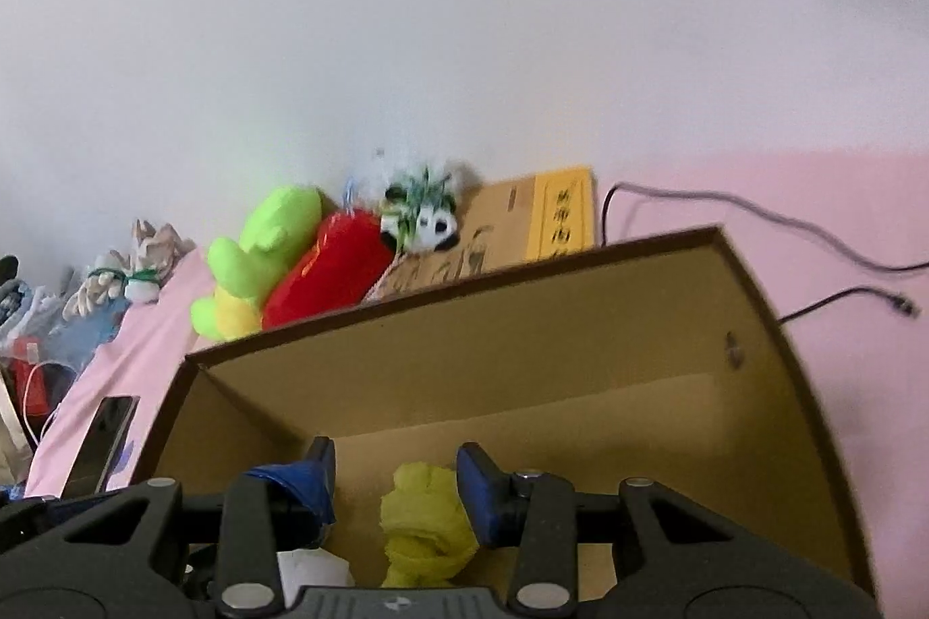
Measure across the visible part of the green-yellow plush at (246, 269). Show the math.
Actual size ≈ 18.7 cm
Edges: (205, 336), (297, 186)
Size in the image = √((297 - 205)² + (336 - 186)²) = 176 px
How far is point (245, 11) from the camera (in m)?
0.402
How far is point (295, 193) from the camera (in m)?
0.516
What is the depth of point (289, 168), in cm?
54.0
